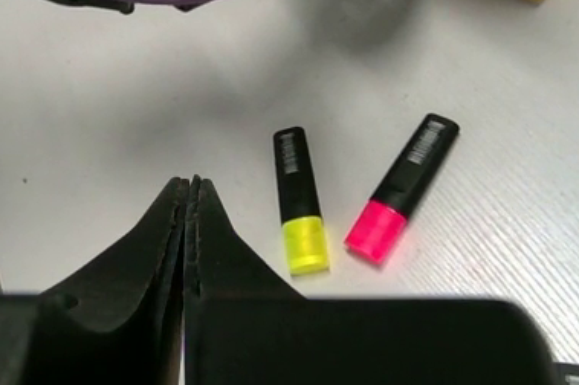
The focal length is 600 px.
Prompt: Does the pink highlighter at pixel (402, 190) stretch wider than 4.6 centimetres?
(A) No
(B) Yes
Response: (A)

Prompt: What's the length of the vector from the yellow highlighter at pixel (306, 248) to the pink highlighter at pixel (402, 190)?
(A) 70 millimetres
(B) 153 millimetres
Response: (A)

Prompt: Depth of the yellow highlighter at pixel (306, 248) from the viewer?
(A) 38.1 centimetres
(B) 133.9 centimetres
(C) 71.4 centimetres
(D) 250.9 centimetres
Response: (A)

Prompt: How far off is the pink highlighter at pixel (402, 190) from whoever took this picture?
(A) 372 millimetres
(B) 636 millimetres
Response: (A)

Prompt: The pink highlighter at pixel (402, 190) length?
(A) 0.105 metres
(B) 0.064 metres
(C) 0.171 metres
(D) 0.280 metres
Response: (A)

